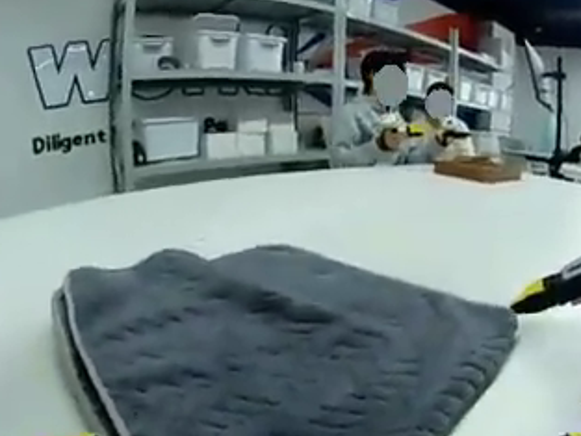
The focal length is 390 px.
**Give me the range from the camera to the spot at pixel x=19, y=71. I need it in metres.**
roughly 2.02 m

**The spot at pixel x=275, y=104 closer than the spot at pixel x=186, y=355? True or false?**
false

**Looking at this photo, is the spot at pixel x=25, y=115 farther from the camera than the spot at pixel x=225, y=173? True or false?**
false

**Let me know the depth of the spot at pixel x=264, y=123. I need it in metres.**
roughly 2.84 m

**Need depth of the spot at pixel x=362, y=34 from the camera. I need it in metres.**
roughly 3.22 m

**Using depth, how far is the spot at pixel x=19, y=71 from the spot at pixel x=25, y=115 (metres)?**
roughly 0.31 m

